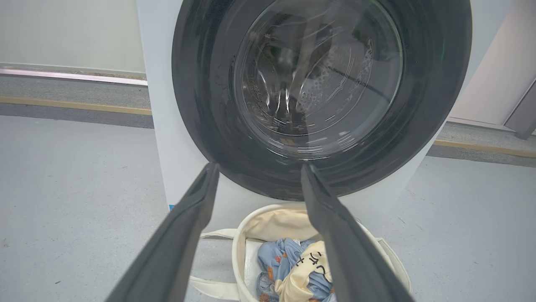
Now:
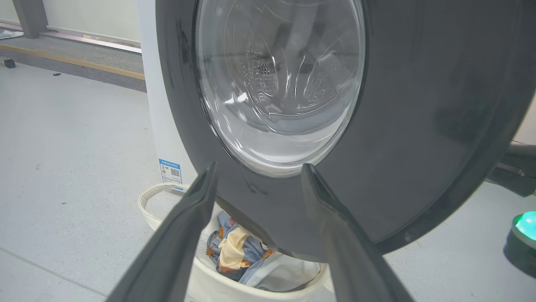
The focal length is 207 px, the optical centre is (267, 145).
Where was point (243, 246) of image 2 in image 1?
[308, 285]
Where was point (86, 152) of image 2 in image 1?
[62, 210]
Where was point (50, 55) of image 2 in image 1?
out of view
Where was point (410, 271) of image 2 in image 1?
[426, 257]
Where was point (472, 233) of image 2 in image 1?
[457, 208]
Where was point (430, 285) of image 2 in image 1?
[445, 264]
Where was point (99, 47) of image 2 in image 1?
[43, 79]
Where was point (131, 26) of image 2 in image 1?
[82, 52]
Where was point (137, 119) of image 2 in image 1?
[111, 158]
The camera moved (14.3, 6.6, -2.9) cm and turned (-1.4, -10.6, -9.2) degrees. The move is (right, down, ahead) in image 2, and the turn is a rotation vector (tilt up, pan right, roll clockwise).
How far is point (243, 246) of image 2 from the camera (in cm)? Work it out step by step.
Match in image 1: (308, 285)
Lens distortion: small
With the camera's turn undone = (308, 285) rotated by (1.4, 10.6, 9.2) degrees = (325, 292)
Parallax in x = 325 - 243 = 82 px
Pixels from centre = 325 - 267 = 58 px
Depth = (focal length * move right - pixels from centre * move ahead) / parallax = (207 * 14.3 - 58 * (-2.9)) / 82 = (2960.1 - (-168.2)) / 82 = 3128.3 / 82 = 38.2 cm
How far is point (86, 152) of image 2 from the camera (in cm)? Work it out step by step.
Match in image 1: (62, 210)
Lens distortion: too large to triangulate
Estimated depth ≈ 75.8 cm
